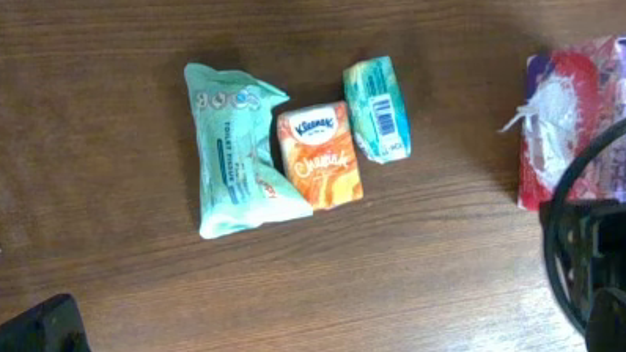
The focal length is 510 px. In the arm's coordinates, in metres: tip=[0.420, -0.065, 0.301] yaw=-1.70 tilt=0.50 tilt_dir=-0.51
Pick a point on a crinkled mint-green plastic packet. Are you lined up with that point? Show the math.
Crinkled mint-green plastic packet: pixel (249, 195)
Spot straight below the gripper: (261, 188)
Offset right in the picture ~ -0.008 m
Offset up in the picture ~ -0.005 m
Picture right, in the arm's axes = (cos(yaw), sin(yaw)) = (cos(-1.70), sin(-1.70)) = (-0.129, -0.992)
Picture up, in the arm's axes = (-sin(yaw), cos(yaw)) = (0.992, -0.129)
Move = offset right * picture right + offset up * picture up = -0.008 * (-0.129, -0.992) + (-0.005) * (0.992, -0.129) = (-0.004, 0.009) m
Target = tip + move = (0.420, -0.065) + (-0.004, 0.009) = (0.416, -0.056) m
Length of the move = sqrt((-0.004)**2 + 0.009**2) = 0.010 m
Lined up (within 0.02 m)? 0.010 < 0.02, so yes
